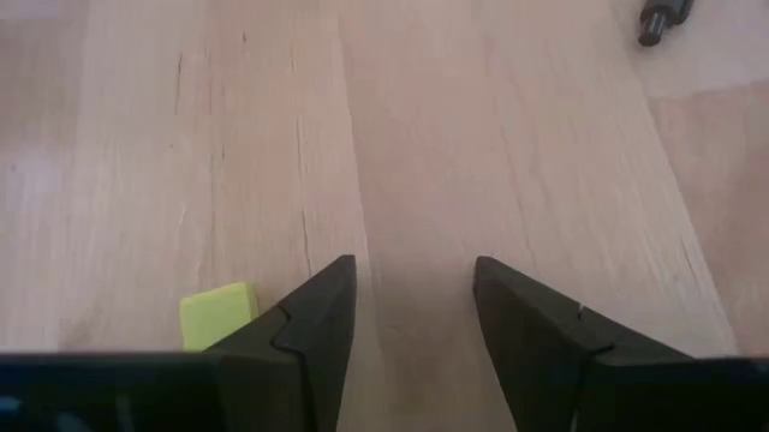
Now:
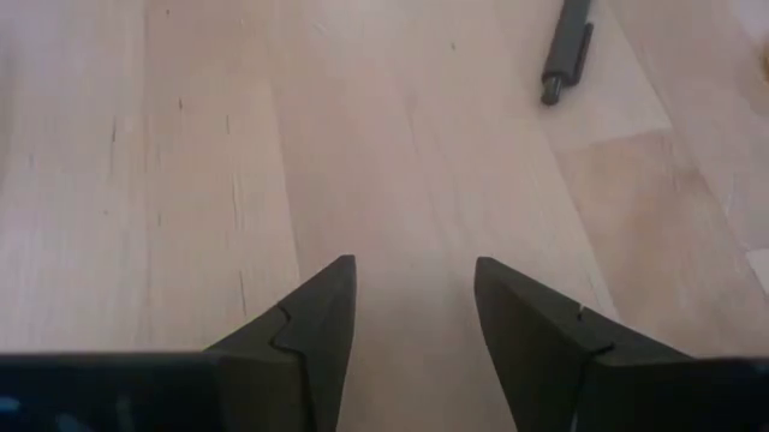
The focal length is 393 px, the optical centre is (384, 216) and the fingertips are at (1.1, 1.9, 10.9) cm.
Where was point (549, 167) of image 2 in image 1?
[643, 117]
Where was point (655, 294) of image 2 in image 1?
[762, 268]
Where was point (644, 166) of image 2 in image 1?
[758, 119]
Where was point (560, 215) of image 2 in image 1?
[652, 173]
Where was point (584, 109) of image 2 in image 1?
[689, 50]
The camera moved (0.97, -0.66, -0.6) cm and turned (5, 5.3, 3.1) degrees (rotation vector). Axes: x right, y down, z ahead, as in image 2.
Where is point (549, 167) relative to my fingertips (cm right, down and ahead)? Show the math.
In image 1: (643, 117)
Lens distortion: small
With the camera's turn undone = (643, 117) rotated by (-5, -5.3, -3.1) degrees = (585, 145)
Disparity in x = 585 − 549 = 36 px
Pixels from centre = 585 − 384 = 201 px
Depth = (focal length × move right − pixels from centre × move ahead) ÷ disparity = (393 × 0.97 − 201 × (-0.6)) ÷ 36 = (381.21 − (-120.6)) ÷ 36 = 501.81 ÷ 36 = 13.9 cm
Right of the camera = (x − centre x) × depth ÷ focal length = (549 − 384) × 13.9 ÷ 393 = 5.8 cm
Down from the camera = (y − centre y) × depth ÷ focal length = (167 − 216) × 13.9 ÷ 393 = -1.7 cm
From the fingertips = (right, down, depth) − fingertips = (5.8, -1.7, 13.9) − (1.1, 1.9, 10.9) = (4.7, -3.6, 3.0) cm
Is that point where the fingertips would close? no
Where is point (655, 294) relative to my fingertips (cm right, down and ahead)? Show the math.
In image 1: (762, 268)
Lens distortion: small
With the camera's turn undone = (762, 268) rotated by (-5, -5.3, -3.1) degrees = (705, 279)
Disparity in x = 705 − 655 = 50 px
Pixels from centre = 705 − 384 = 321 px
Depth = (focal length × move right − pixels from centre × move ahead) ÷ disparity = (393 × 0.97 − 321 × (-0.6)) ÷ 50 = (381.21 − (-192.6)) ÷ 50 = 573.81 ÷ 50 = 11.5 cm
Right of the camera = (x − centre x) × depth ÷ focal length = (655 − 384) × 11.5 ÷ 393 = 7.9 cm
Down from the camera = (y − centre y) × depth ÷ focal length = (294 − 216) × 11.5 ÷ 393 = 2.3 cm
From the fingertips = (right, down, depth) − fingertips = (7.9, 2.3, 11.5) − (1.1, 1.9, 10.9) = (6.8, 0.4, 0.6) cm
Is that point where the fingertips would close? no
